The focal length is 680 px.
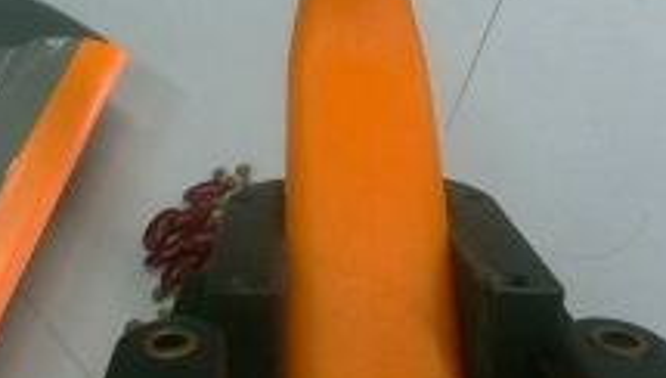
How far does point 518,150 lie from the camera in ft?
0.86

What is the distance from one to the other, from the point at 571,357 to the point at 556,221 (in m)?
0.18

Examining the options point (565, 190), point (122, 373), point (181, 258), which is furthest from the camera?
point (565, 190)

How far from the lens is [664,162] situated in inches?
10.22

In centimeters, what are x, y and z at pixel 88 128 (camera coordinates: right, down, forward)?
(-8.7, -2.1, 23.4)

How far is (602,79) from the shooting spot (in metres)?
0.29

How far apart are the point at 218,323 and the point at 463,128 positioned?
204mm

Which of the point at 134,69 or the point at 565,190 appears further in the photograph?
the point at 134,69

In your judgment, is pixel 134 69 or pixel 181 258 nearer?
pixel 181 258

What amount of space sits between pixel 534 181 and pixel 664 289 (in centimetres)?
5.6

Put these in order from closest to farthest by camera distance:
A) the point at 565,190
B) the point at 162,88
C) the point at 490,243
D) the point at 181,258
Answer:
1. the point at 490,243
2. the point at 181,258
3. the point at 565,190
4. the point at 162,88

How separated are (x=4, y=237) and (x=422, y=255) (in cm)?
16.2

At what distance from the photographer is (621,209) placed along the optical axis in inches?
9.69

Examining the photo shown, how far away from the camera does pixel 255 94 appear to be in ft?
0.90

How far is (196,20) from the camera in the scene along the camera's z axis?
11.81 inches

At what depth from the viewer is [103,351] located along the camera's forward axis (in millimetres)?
205

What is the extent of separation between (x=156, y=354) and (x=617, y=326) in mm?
50

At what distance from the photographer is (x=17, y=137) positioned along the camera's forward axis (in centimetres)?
25.5

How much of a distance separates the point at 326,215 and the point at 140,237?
15.4 cm

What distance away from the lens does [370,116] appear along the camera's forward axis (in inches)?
4.15

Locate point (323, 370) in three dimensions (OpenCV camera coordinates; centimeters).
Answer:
(-0.1, 2.2, 8.0)

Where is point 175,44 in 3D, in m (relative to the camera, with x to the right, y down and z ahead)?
(-0.069, -0.062, 0.289)

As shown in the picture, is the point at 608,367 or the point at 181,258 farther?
the point at 181,258
